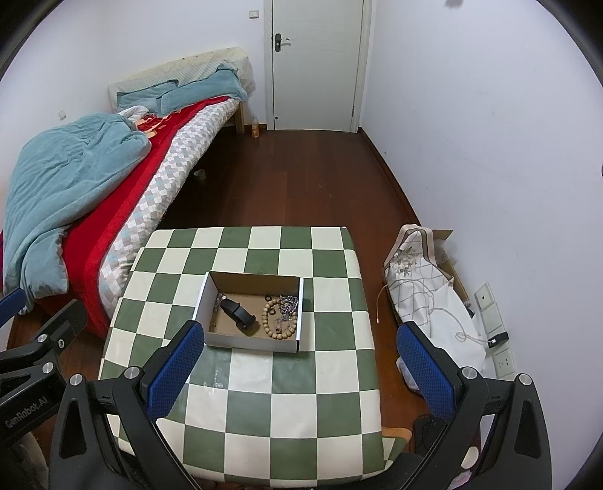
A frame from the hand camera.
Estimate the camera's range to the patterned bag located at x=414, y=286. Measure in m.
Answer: about 0.763 m
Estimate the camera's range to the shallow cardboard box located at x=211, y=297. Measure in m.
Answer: about 0.430 m
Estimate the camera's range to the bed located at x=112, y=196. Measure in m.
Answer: about 0.621 m
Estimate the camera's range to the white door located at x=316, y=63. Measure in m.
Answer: about 1.589 m
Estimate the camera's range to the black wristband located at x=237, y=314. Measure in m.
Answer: about 0.388 m
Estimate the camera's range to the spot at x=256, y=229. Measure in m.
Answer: about 0.589 m
